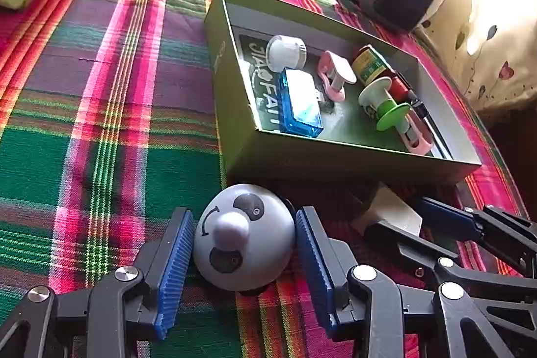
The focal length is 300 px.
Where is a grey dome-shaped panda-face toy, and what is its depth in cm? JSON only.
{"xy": [244, 236], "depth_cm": 10.5}
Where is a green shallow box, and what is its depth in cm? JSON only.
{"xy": [241, 19], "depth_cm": 23.1}
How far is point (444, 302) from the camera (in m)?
0.058
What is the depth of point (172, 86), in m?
0.172
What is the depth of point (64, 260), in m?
0.095
